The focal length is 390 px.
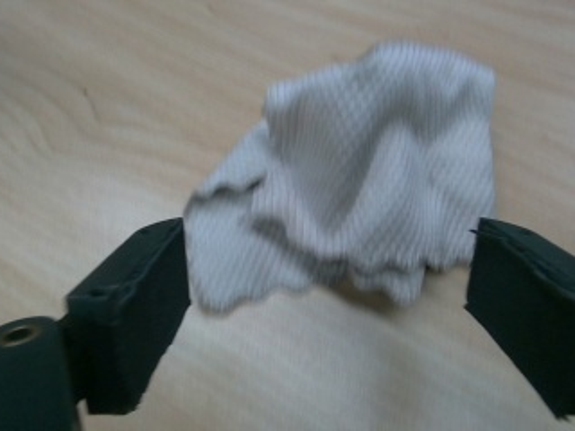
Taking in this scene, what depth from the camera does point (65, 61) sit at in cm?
21.4

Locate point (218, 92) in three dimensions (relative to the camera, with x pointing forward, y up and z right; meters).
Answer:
(0.201, 0.063, -0.035)

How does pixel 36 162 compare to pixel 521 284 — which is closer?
pixel 521 284

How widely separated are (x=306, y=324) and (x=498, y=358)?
0.066m

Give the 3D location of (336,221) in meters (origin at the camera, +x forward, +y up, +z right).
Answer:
(0.133, -0.002, 0.017)

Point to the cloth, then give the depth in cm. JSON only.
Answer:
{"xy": [365, 180], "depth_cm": 12.8}

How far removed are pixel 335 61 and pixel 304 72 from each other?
0.065 ft

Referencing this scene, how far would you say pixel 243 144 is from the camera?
169 millimetres

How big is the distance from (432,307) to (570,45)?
0.197 m

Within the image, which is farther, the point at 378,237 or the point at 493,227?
the point at 378,237

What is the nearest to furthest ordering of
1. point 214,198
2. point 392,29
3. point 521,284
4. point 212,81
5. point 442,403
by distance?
point 521,284
point 442,403
point 214,198
point 212,81
point 392,29

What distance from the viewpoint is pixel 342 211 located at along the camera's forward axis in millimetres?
132

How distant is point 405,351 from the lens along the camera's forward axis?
13.1 cm

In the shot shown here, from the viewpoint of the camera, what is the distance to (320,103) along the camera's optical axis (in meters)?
0.130

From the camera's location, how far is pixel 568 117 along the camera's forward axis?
0.633ft

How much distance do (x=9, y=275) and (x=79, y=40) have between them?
0.481 ft

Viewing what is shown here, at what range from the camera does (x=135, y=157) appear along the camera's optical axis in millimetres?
177

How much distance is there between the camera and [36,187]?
0.552 ft
